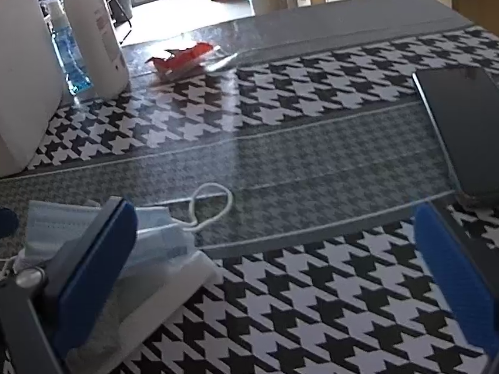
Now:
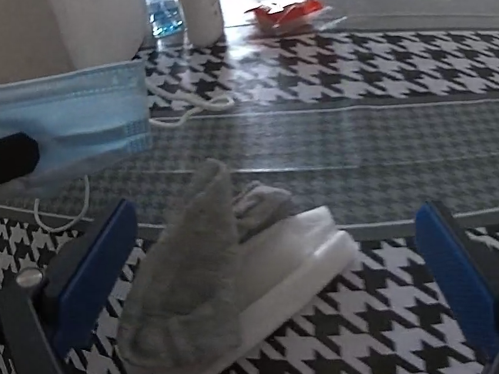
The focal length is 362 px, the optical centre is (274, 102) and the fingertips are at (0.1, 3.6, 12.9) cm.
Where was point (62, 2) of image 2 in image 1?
out of view
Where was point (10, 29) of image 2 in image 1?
out of view
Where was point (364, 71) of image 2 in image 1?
[244, 104]
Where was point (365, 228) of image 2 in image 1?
[227, 247]
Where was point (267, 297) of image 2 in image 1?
[139, 310]
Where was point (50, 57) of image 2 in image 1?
out of view
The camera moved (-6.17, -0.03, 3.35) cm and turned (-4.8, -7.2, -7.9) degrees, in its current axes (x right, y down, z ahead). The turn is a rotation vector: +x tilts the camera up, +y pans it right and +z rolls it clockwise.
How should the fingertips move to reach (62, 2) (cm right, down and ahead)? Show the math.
Match in image 1: out of view, so can't triangulate
Estimated depth: about 24.3 cm
Right of the camera: about -16.8 cm
Down from the camera: about -8.0 cm
Offset = (right, down, depth) - fingertips = (-16.8, -8.0, 24.3) - (0.1, 3.6, 12.9) = (-16.9, -11.6, 11.4) cm
Between the fingers? no
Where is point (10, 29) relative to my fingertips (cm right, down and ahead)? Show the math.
Match in image 1: out of view, so can't triangulate
Estimated depth: about 23.8 cm
Right of the camera: about -22.1 cm
Down from the camera: about -6.2 cm
Offset = (right, down, depth) - fingertips = (-22.1, -6.2, 23.8) - (0.1, 3.6, 12.9) = (-22.2, -9.8, 10.9) cm
Between the fingers? no
